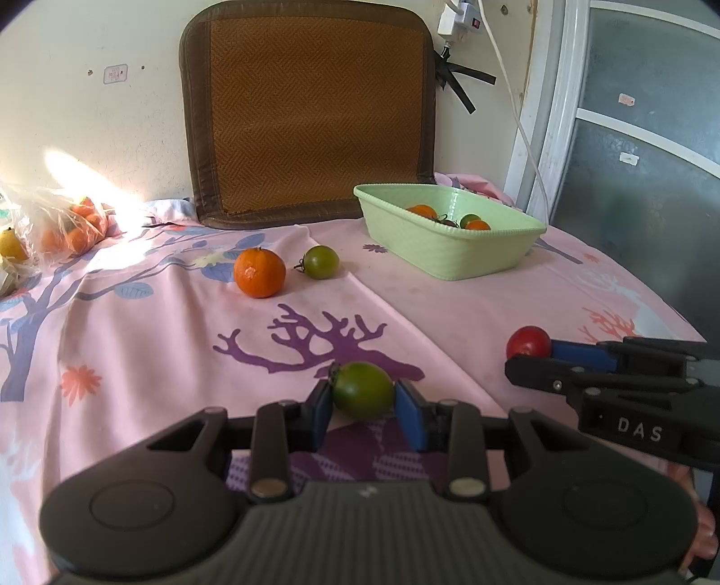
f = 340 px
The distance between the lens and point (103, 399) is 135 mm.
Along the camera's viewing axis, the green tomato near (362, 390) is 140 mm out.
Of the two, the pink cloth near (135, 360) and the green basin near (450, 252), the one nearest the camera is the pink cloth.
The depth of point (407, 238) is 304 mm.
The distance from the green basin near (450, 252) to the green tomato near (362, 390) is 172 mm.
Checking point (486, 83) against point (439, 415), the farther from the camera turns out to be point (486, 83).
